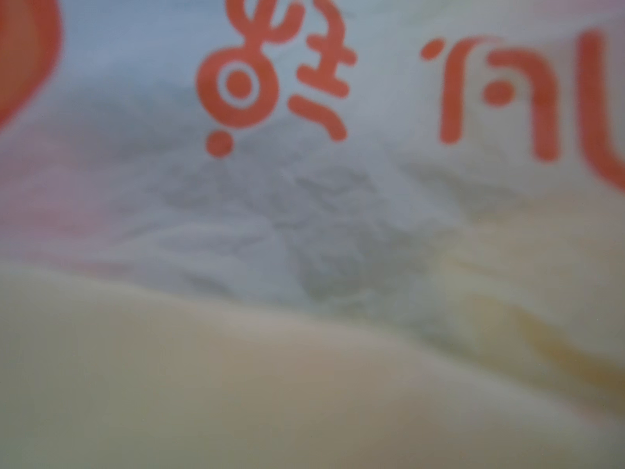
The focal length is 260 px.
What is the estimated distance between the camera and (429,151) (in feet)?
0.360

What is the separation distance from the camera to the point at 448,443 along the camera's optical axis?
9.3 cm

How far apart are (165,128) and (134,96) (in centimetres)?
2.0

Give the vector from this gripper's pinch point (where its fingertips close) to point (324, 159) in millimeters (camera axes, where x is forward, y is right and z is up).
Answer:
(19, 9, 80)

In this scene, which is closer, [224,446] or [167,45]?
[224,446]

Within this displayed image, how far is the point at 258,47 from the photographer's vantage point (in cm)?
11.6

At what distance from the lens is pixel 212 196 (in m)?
0.116

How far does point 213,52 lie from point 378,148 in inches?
3.36

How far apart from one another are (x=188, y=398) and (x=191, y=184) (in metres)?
0.082

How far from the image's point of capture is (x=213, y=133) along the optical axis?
118 millimetres

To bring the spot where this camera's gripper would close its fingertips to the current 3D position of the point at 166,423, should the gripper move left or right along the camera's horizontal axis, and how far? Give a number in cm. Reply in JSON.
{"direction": "left", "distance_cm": 5.2}

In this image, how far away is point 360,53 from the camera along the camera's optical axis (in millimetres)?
114

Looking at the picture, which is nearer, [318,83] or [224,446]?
[224,446]

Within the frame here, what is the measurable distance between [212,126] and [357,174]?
0.069 m

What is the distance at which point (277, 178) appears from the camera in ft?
0.377

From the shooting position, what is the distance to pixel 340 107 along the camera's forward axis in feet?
0.376

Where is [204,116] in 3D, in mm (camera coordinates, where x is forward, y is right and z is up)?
(118, -50, 51)

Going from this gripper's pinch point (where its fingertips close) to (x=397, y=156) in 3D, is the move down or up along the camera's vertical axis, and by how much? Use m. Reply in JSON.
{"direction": "up", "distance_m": 0.080}

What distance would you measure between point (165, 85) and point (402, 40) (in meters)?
0.108

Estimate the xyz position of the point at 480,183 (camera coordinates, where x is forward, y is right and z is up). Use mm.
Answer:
(108, 67, 19)

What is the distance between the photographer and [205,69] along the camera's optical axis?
4.60 inches

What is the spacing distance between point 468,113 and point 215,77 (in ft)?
0.364

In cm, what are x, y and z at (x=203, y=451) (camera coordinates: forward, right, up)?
(7.9, -3.3, -6.1)

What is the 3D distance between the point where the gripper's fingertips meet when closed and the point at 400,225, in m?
0.067
